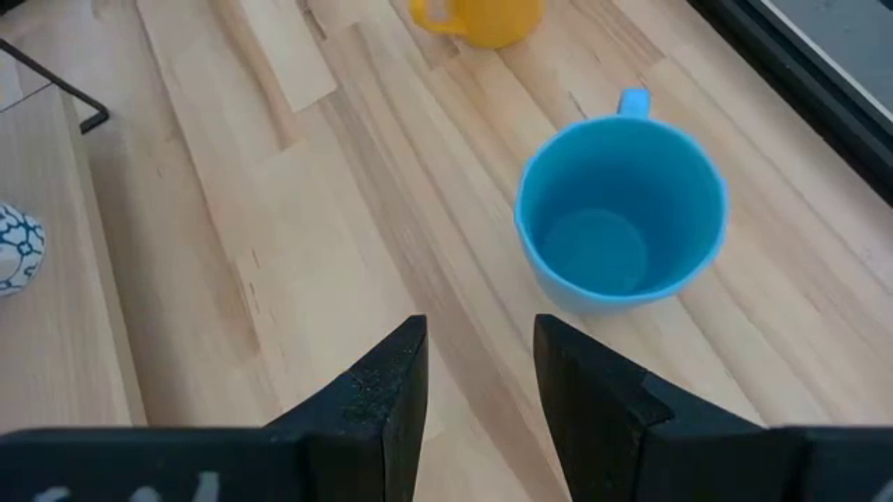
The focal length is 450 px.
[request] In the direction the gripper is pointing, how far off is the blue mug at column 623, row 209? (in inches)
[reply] 6.8 in
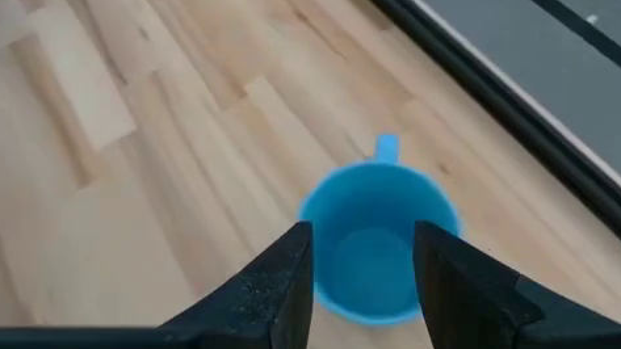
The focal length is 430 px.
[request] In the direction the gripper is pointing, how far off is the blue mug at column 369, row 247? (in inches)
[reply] 6.9 in
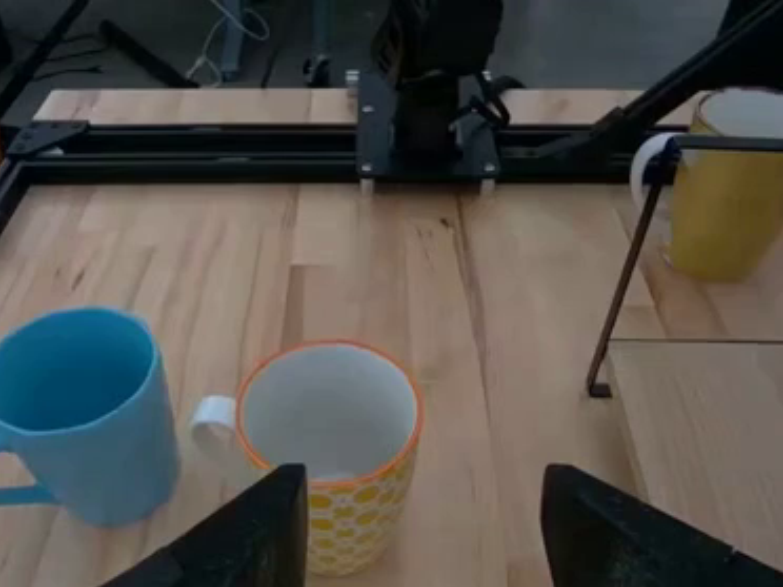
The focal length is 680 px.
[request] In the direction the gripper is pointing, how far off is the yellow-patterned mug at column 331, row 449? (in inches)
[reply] 8.4 in
